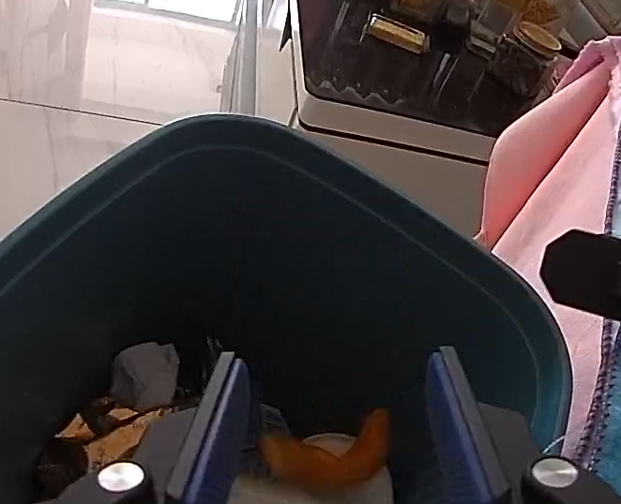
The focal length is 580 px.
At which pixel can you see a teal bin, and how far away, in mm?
[228, 214], 254 mm

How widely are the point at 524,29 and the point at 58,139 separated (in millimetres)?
938

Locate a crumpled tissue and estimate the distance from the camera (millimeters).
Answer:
(144, 371), 290 millimeters

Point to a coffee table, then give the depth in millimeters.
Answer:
(406, 81), 846 millimeters

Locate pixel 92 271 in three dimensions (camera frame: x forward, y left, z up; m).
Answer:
(0.218, 0.087, -0.008)

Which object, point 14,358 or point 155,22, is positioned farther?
point 155,22

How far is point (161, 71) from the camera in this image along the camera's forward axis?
1.365 metres

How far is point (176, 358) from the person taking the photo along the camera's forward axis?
0.305 meters

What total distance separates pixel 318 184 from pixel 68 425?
175 millimetres

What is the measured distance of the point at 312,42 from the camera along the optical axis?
83.3 cm

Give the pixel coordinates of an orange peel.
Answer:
(325, 462)

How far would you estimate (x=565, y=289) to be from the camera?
0.417 ft

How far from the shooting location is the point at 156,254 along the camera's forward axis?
0.254 m

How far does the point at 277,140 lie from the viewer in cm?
23.8

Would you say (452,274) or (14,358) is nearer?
(14,358)

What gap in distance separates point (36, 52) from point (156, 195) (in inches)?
50.96

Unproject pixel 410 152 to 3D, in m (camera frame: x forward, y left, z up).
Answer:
(0.796, -0.140, 0.140)

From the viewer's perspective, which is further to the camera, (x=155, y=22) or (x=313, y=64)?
(x=155, y=22)

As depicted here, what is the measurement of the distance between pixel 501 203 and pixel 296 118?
0.370 meters

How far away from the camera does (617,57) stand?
364mm

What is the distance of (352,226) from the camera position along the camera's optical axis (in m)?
0.246
